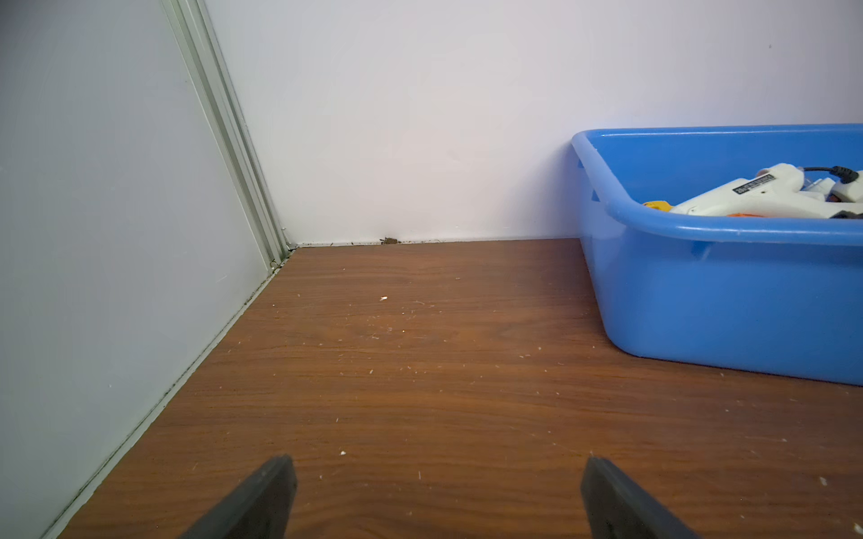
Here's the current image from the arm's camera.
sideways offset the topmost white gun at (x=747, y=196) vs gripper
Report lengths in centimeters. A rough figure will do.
Right 27 cm.
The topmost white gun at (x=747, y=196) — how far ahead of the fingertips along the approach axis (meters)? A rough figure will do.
0.20 m.
